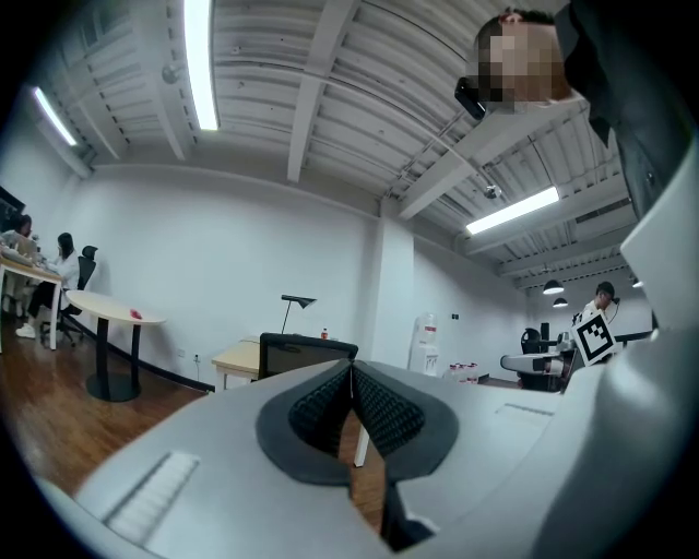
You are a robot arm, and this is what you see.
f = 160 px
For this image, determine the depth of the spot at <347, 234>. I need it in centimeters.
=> That's 223.0cm.
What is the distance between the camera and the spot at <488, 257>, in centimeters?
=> Close to 353.7cm.
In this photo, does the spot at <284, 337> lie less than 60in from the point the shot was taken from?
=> Yes
